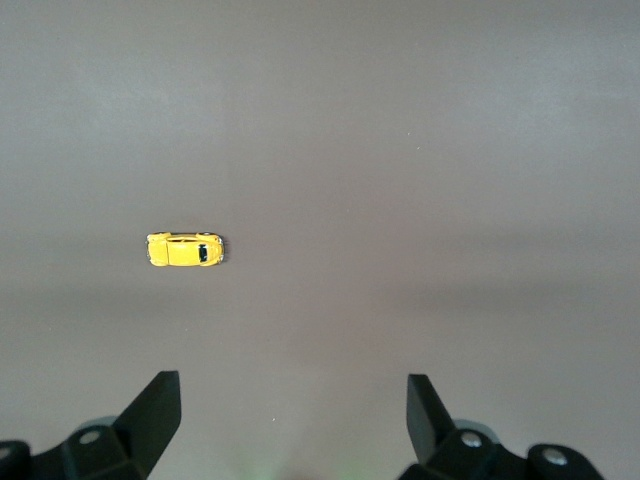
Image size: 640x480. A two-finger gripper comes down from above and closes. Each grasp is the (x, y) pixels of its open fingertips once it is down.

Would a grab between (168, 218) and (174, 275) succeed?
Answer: Yes

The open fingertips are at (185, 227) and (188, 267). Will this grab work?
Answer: Yes

